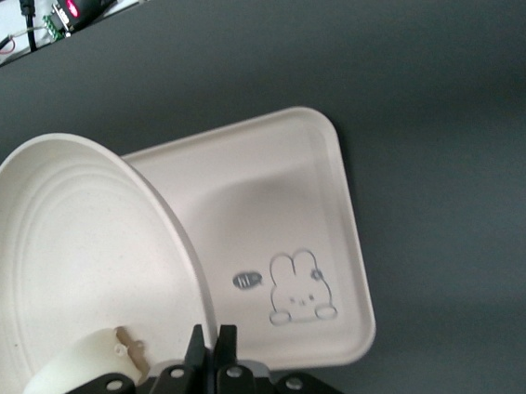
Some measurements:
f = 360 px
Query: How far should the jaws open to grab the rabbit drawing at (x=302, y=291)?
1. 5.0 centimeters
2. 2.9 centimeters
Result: 1
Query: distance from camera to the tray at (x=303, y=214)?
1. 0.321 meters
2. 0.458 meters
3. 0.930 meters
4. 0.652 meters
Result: 1
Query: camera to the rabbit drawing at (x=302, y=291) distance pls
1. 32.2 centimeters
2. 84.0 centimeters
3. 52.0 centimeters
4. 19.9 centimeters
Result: 1
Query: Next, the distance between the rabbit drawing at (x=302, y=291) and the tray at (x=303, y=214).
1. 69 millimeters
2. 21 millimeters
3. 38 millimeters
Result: 1
